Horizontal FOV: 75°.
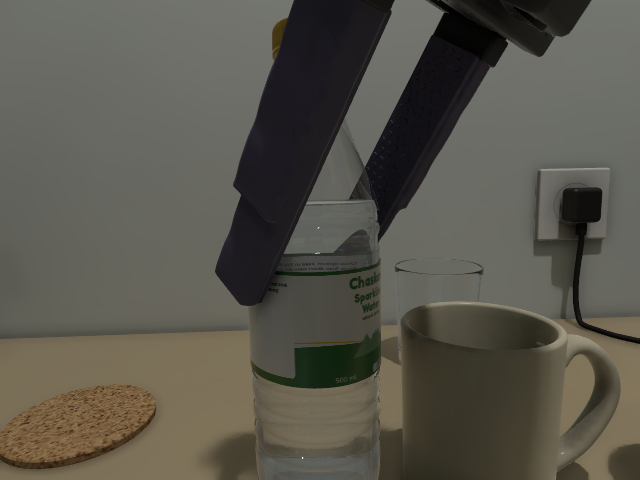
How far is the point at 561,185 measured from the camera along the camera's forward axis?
0.49 metres

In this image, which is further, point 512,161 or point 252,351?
point 512,161

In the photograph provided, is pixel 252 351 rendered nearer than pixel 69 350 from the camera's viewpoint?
Yes

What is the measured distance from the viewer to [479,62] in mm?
171

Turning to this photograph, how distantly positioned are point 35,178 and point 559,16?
52.2 centimetres

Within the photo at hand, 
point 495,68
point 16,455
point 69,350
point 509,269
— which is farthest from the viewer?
point 509,269

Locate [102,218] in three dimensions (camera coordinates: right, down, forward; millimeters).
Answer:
(-248, -25, 478)

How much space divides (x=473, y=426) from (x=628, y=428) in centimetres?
17.7

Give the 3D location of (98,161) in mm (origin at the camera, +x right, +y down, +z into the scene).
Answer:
(-249, -88, 470)

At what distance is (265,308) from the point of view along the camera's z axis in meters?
0.18

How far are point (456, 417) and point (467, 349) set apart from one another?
3.3 cm

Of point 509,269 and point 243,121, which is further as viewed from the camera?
point 509,269

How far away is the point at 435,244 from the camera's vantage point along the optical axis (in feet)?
1.63

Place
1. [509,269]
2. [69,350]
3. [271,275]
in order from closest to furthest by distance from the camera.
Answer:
1. [271,275]
2. [69,350]
3. [509,269]

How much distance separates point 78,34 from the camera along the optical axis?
45.2 cm

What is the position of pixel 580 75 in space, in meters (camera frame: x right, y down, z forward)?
(0.299, -0.189, 0.480)

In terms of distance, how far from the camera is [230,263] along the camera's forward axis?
0.17 metres

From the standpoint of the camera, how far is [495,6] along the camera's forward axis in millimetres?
135

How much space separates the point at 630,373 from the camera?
365 mm

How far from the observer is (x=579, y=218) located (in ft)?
1.53

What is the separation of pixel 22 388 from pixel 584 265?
0.61 meters

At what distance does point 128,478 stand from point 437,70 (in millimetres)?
276
